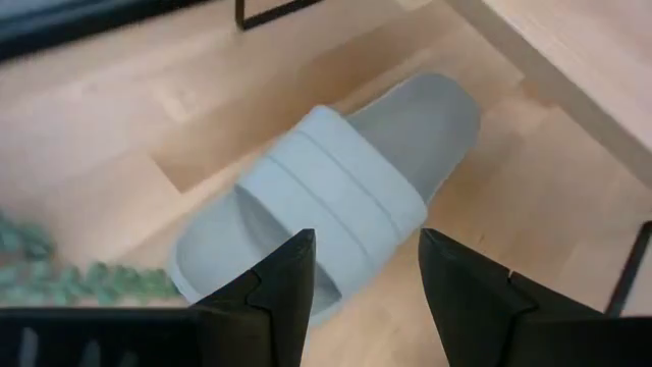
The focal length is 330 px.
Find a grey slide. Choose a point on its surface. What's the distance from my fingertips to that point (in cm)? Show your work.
Where the fingertips would meet: at (359, 244), depth ~ 11.0 cm
Grey slide: at (347, 177), depth ~ 18.8 cm
Forward = object depth - fingertip depth = 18.8 - 11.0 = 7.8 cm
Right of the fingertips ~ 0.1 cm
Down from the fingertips ~ -2.4 cm
Total distance = sqrt(forward**2 + right**2 + down**2) = sqrt(7.8**2 + 0.1**2 + (-2.4)**2) = 8.2 cm
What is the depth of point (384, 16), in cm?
36.5
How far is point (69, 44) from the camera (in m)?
0.237
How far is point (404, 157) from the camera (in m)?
0.264
